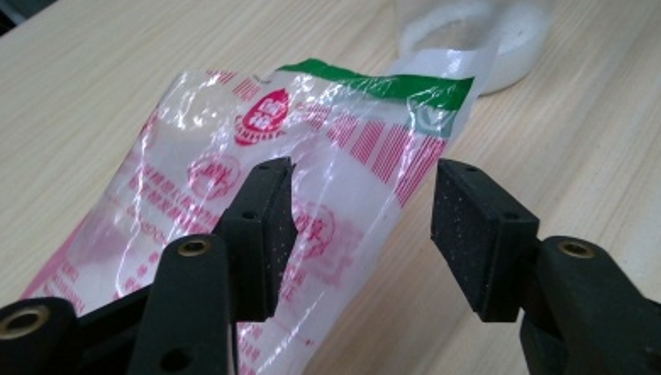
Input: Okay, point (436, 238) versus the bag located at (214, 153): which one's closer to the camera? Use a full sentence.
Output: Of point (436, 238) and the bag located at (214, 153), the one in front from the camera's view is point (436, 238).
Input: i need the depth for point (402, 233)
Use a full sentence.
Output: The camera is separated from point (402, 233) by 16.7 cm.
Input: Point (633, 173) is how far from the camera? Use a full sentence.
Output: The z-distance from the camera to point (633, 173) is 15.7 cm.
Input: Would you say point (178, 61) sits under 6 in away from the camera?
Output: no
